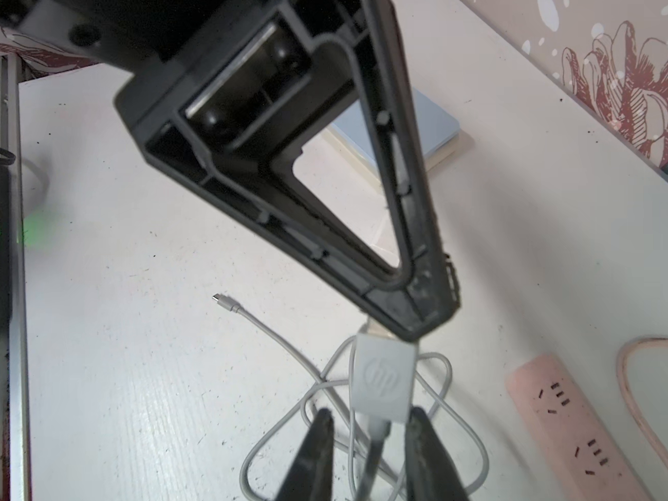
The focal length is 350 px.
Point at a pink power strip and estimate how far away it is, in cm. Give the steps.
Pixel: (606, 492)
Edge pixels: (559, 477), (614, 441)
Span in pixels = √((614 − 559)² + (477 − 441)²) = 66 px
Actual span ≈ 5.1 cm
Depth = focal length × actual span ÷ span in pixels = 350 × 5.1 ÷ 66 = 27.0 cm
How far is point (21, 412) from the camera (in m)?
0.283
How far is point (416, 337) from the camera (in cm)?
8.6
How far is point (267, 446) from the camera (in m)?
0.279
